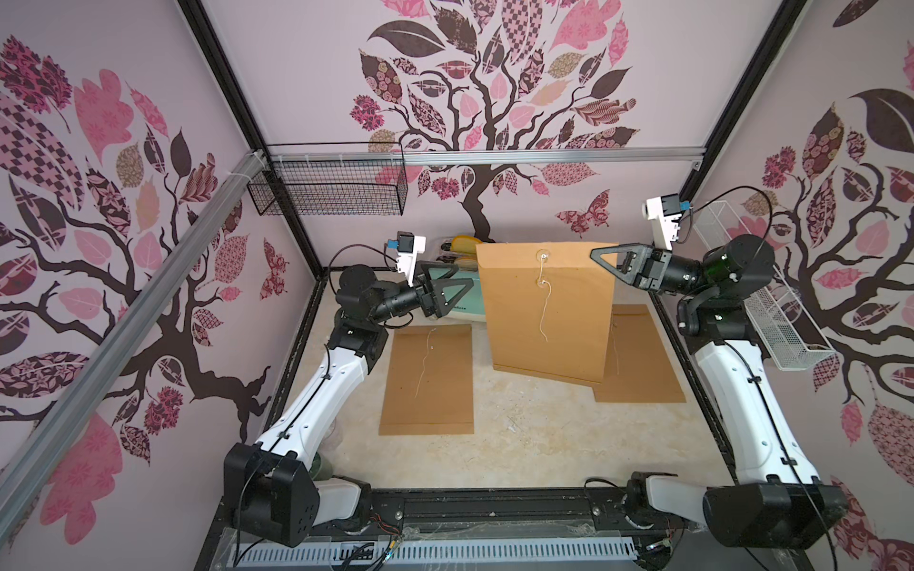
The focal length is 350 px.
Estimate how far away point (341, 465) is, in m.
0.828
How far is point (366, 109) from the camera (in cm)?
86.0
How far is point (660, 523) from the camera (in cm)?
73.3
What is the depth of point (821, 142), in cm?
65.7
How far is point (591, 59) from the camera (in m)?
0.783
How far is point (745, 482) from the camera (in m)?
0.417
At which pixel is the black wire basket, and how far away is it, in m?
(370, 177), 0.951 m
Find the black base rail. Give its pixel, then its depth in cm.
(507, 514), 76.4 cm
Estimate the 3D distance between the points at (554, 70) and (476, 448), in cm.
91.8
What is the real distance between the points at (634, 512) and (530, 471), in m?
0.223
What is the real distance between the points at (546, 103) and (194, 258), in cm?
85.3
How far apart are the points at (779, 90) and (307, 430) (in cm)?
118.6
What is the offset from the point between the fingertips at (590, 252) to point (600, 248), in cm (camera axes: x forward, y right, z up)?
-0.9, 1.3, 0.5
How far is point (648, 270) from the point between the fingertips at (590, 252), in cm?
9.2
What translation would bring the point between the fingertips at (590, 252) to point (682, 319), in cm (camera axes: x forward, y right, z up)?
-4.1, 12.5, -10.7
